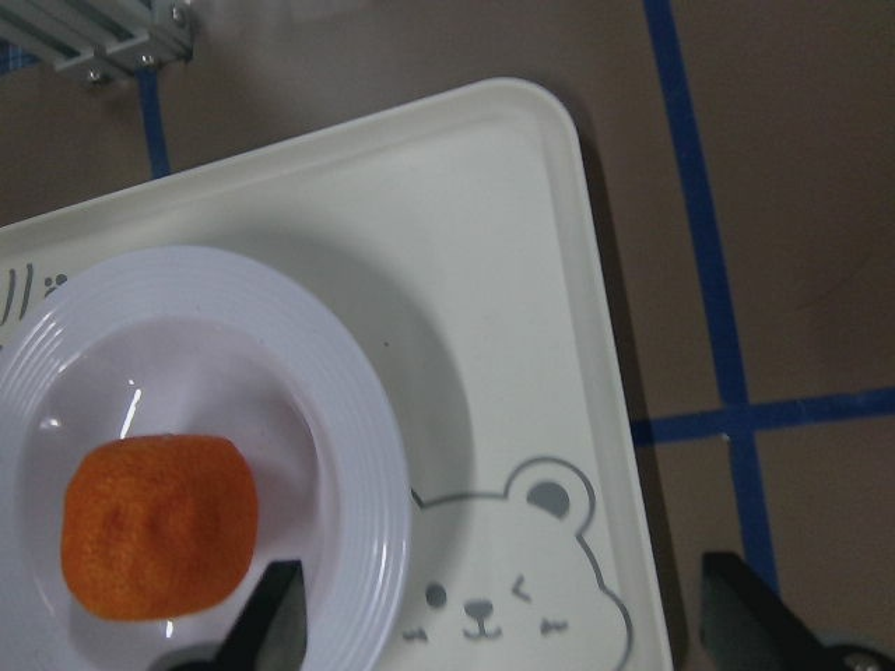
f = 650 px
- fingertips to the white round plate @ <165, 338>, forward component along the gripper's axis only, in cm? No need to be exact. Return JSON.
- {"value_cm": 13}
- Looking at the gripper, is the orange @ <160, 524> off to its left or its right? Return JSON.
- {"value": "left"}
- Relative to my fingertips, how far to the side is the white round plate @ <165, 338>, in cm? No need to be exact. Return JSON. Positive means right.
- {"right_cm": -14}
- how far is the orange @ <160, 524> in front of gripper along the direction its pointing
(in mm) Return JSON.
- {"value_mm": 61}
